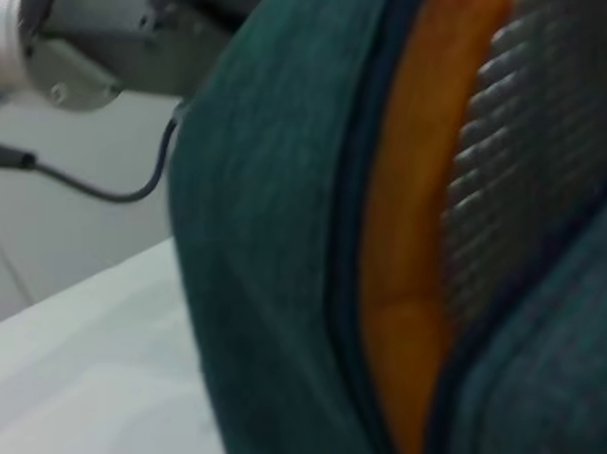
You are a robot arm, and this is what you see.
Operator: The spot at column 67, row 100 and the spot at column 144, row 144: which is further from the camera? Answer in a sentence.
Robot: The spot at column 144, row 144 is further.
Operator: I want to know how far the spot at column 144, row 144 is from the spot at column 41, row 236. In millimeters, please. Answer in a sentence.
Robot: I'd say 197 mm.
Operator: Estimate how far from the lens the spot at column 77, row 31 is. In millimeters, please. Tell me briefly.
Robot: Close to 324 mm.
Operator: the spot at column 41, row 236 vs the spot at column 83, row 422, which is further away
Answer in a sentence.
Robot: The spot at column 41, row 236 is the farther one.
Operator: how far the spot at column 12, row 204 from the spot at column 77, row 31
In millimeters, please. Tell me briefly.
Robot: roughly 1083 mm
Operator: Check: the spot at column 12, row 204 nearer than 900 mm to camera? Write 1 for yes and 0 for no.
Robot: 0
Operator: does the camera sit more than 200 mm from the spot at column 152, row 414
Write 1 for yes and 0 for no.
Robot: 1
